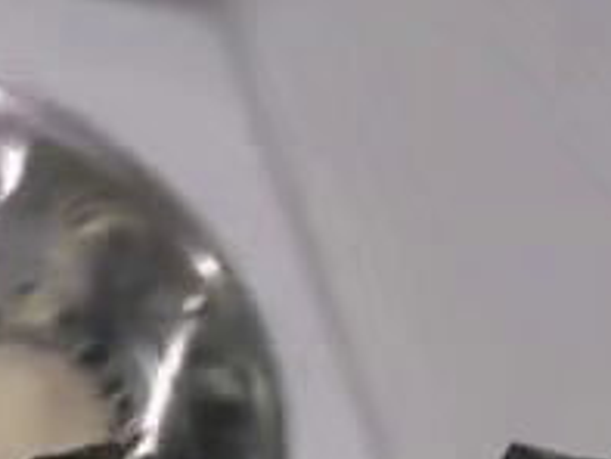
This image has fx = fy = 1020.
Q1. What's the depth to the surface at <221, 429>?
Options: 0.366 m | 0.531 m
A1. 0.366 m

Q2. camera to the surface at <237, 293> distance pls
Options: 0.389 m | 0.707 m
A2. 0.389 m

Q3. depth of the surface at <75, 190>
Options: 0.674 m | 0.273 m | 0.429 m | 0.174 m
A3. 0.429 m

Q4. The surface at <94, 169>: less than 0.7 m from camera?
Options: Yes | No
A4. Yes

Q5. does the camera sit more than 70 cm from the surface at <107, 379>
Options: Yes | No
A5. No

